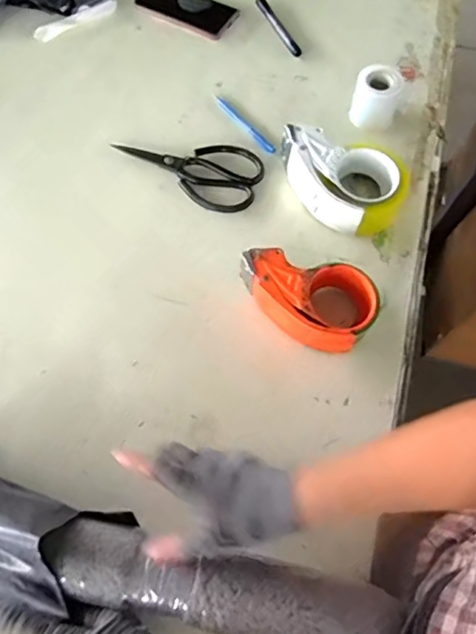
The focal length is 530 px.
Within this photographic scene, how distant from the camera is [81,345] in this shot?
2.006ft

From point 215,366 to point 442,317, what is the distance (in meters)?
0.707

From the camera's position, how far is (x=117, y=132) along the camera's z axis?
2.376 feet

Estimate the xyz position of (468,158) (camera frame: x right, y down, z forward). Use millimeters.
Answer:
(555, -385, 1266)

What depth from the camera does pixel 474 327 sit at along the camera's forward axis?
107.0 centimetres

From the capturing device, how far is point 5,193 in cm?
69.5

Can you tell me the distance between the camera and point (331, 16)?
2.662 feet

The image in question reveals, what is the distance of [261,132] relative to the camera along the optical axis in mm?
732

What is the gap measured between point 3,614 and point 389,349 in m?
0.452

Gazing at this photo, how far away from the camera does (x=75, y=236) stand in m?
0.666

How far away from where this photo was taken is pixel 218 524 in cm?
46.2

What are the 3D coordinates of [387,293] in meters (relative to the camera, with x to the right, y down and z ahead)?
(0.178, -0.030, 0.636)

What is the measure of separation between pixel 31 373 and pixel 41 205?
231 millimetres

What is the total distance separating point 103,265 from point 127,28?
0.411 metres

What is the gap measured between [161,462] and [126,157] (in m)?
0.425

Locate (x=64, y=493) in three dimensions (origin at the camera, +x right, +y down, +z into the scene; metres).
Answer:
(-0.177, 0.178, 0.546)

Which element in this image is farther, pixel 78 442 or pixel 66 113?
pixel 66 113

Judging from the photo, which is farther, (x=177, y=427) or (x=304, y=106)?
(x=304, y=106)

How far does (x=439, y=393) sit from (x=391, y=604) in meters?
0.895

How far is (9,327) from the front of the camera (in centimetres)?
61.8

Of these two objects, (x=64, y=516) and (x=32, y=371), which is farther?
(x=32, y=371)

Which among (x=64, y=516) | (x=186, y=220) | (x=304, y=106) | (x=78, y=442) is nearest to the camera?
(x=64, y=516)

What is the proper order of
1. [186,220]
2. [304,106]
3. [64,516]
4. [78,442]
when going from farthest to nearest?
1. [304,106]
2. [186,220]
3. [78,442]
4. [64,516]
